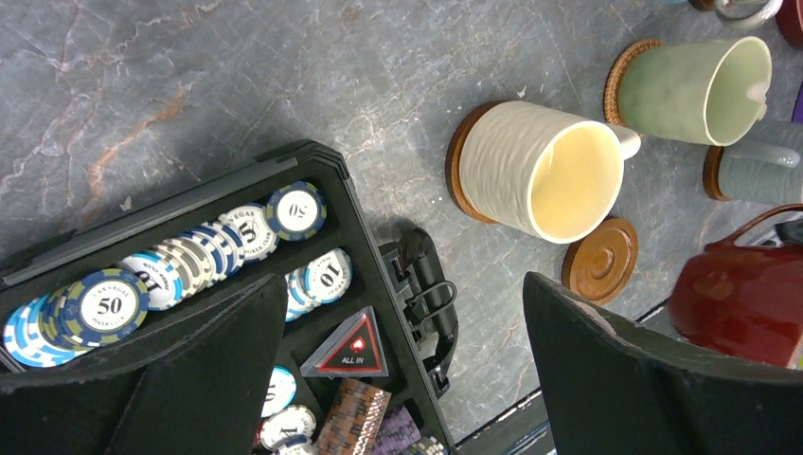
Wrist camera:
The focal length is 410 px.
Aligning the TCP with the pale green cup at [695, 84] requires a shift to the right.
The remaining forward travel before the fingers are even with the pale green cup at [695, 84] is 21.7cm.
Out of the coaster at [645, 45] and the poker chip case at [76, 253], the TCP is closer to the poker chip case.
